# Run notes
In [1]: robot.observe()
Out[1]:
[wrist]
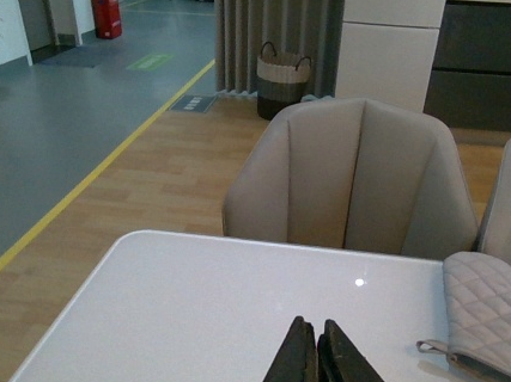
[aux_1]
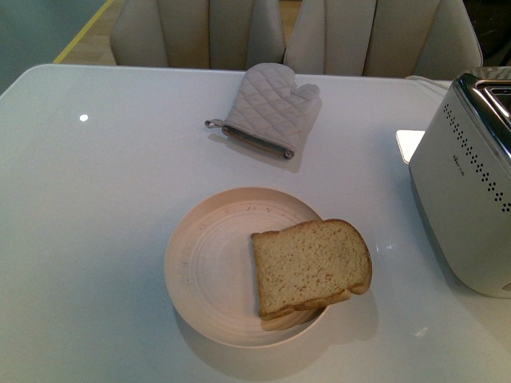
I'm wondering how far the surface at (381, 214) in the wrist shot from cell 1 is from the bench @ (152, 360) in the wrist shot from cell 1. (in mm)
479
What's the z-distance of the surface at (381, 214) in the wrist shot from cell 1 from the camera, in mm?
849
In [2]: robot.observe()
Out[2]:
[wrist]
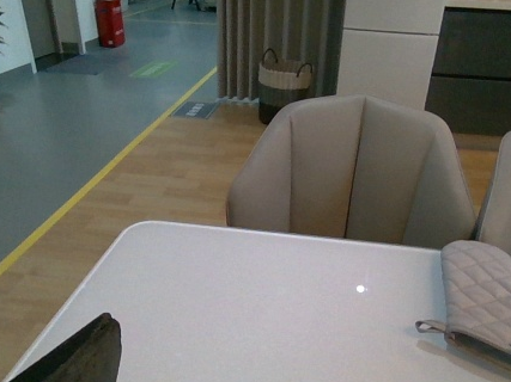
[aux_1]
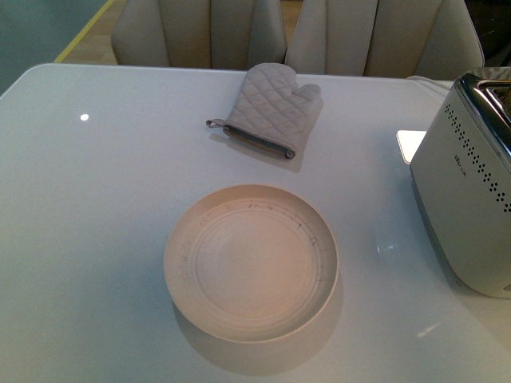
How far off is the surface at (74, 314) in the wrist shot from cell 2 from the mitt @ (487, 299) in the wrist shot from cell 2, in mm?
548
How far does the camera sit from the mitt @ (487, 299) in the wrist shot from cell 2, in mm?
612
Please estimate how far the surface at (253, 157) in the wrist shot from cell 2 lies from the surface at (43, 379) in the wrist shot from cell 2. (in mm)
836
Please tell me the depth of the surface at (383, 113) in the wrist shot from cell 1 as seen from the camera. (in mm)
830
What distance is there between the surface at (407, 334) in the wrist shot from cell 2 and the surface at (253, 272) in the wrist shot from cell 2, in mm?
245
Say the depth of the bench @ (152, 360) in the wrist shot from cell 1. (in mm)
564
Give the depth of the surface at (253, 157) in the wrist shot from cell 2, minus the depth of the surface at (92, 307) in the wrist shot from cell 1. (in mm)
255
